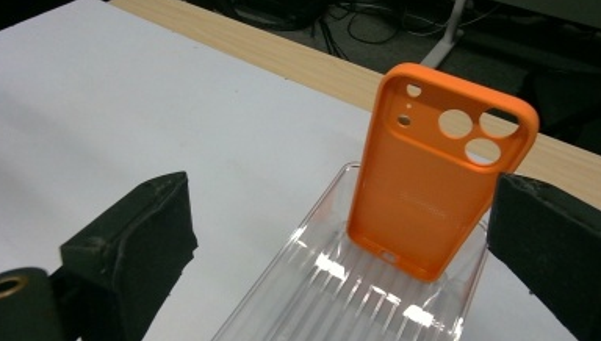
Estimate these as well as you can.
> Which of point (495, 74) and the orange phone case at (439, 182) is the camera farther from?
Point (495, 74).
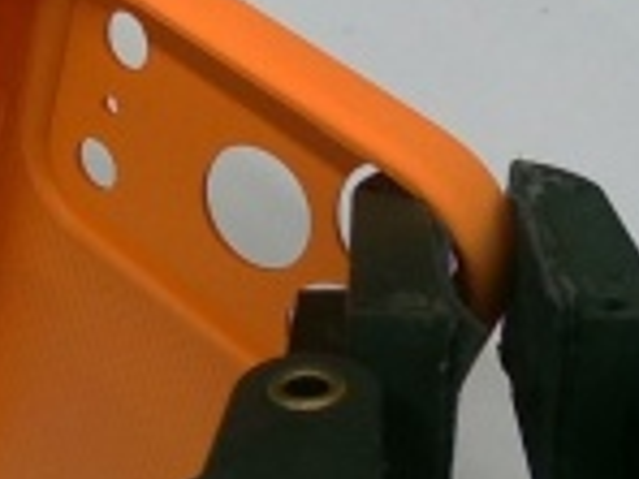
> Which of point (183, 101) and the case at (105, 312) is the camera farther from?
The case at (105, 312).
